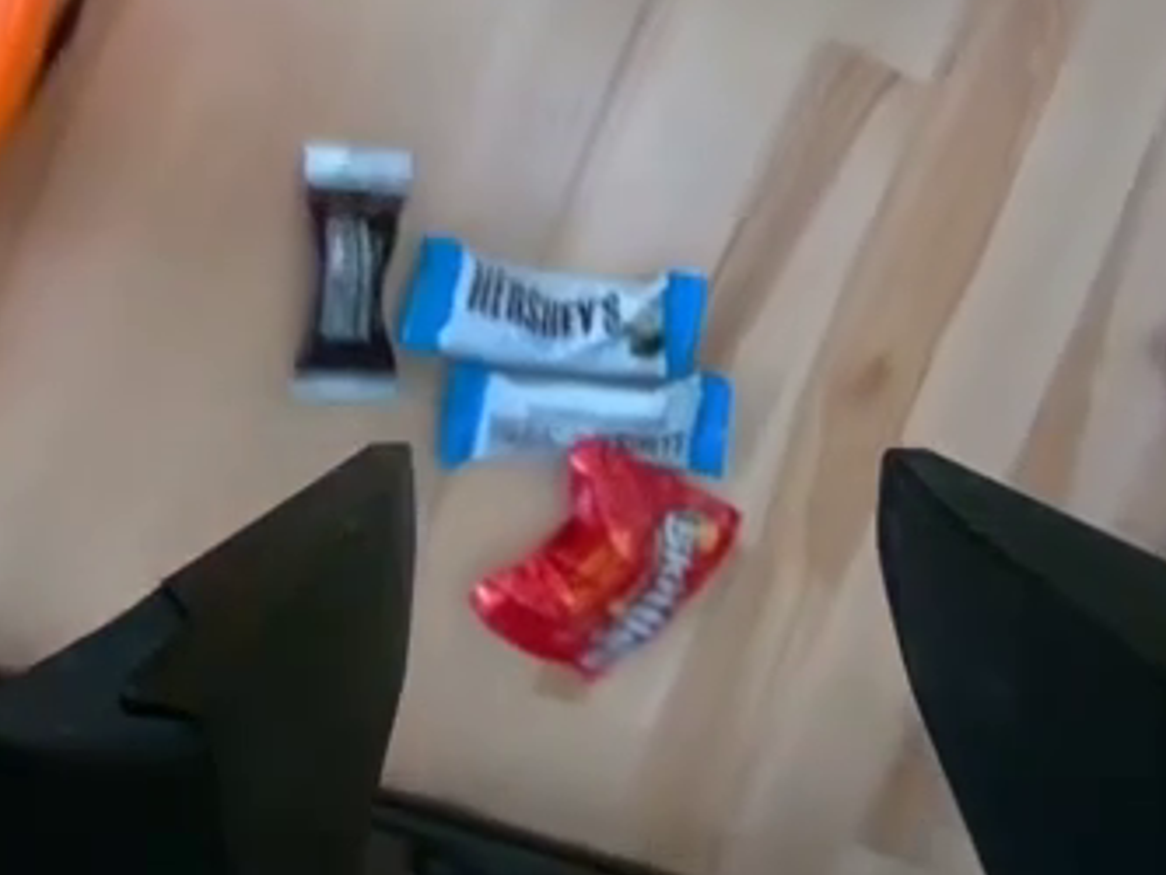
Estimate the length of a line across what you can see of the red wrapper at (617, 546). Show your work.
Actual size ≈ 6.8 cm
Edge pixels: (542, 655), (668, 474)
Apparent size = sqrt((668 - 542)^2 + (655 - 474)^2) = 221 px
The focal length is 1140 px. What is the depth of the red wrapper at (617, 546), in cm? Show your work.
Depth = focal length * actual size / apparent size = 1140 * 6.8 / 221 = 35.1 cm
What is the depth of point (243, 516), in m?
0.346
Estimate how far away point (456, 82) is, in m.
0.348
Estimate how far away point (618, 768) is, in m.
0.378
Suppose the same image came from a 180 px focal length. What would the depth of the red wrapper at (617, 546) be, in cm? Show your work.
Depth = focal length * actual size / apparent size = 180 * 6.8 / 221 = 5.5 cm
